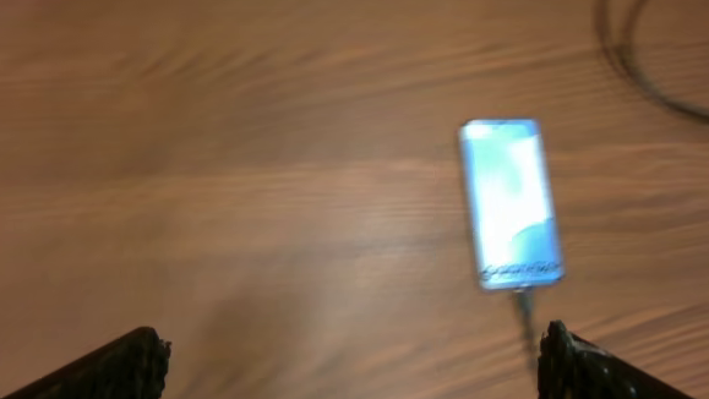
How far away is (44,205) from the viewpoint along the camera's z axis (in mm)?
332

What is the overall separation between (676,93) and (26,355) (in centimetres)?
66.7

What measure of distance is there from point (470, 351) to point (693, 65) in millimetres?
415

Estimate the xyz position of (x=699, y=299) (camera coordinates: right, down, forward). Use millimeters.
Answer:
(335, 97, 378)

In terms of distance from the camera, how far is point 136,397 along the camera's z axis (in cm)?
8.3

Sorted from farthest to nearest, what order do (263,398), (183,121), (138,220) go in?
(183,121)
(138,220)
(263,398)

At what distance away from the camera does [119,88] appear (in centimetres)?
36.4

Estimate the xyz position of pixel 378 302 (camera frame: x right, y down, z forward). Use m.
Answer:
(0.021, 0.089, 0.343)

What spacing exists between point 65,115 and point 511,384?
18.01 inches

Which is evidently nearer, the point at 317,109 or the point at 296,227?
the point at 296,227

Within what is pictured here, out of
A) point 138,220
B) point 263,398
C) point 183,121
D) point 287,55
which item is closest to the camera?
point 263,398

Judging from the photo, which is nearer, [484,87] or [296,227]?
[296,227]

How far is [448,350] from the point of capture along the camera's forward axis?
339 mm

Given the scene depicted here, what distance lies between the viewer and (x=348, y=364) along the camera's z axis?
1.075ft

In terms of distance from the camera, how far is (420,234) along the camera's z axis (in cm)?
36.2

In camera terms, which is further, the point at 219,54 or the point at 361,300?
the point at 219,54

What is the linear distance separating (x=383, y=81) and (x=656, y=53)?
1.046ft

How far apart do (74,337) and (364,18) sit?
1.276 ft

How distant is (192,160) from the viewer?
35.5cm

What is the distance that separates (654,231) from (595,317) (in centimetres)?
11.2

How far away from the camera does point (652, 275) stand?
0.378 metres

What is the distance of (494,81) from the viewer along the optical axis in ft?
1.350

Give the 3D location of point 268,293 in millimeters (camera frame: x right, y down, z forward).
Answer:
(-72, 79, 335)
